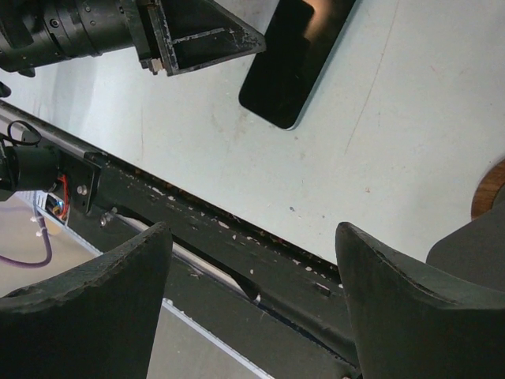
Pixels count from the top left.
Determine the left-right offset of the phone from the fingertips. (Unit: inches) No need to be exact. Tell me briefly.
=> About 2 in to the right, I think.
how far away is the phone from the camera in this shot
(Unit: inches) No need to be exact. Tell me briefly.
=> Roughly 12 in from the viewpoint.
